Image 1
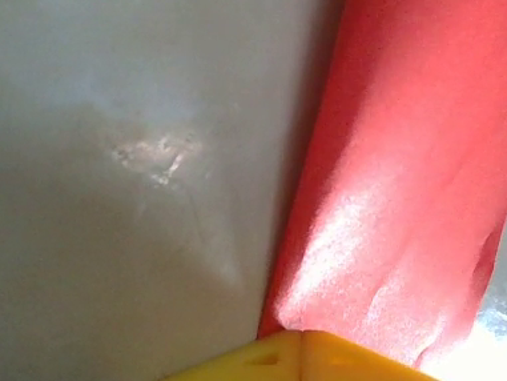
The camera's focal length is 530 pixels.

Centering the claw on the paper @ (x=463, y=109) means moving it 3 centimetres to the right and 4 centimetres up.
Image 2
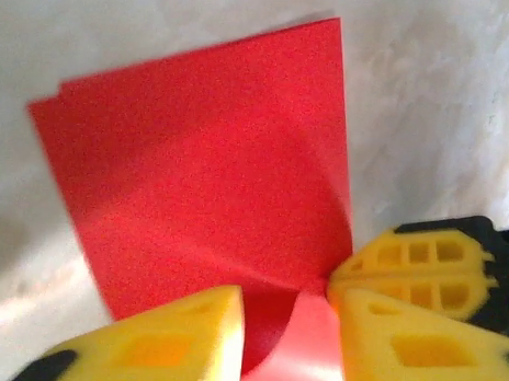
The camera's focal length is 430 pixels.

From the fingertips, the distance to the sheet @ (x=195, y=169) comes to 5 centimetres.
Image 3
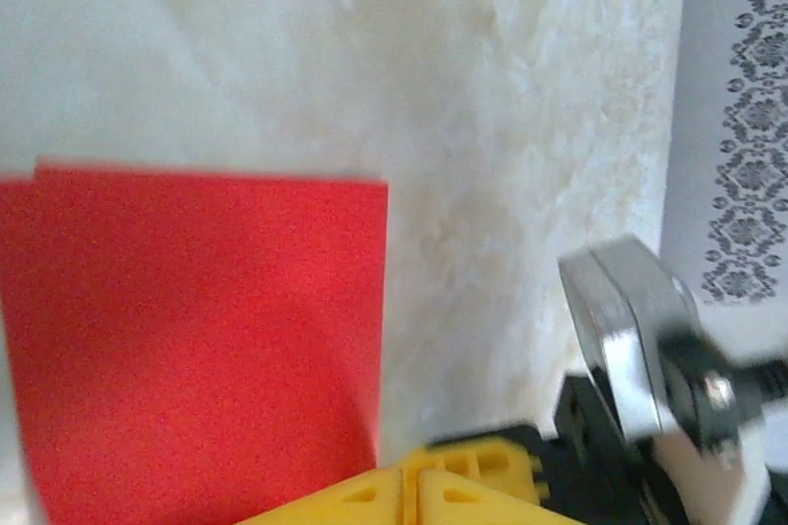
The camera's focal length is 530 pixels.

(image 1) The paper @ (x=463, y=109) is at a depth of 10 centimetres.
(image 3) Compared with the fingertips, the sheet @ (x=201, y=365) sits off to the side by 5 centimetres to the left.
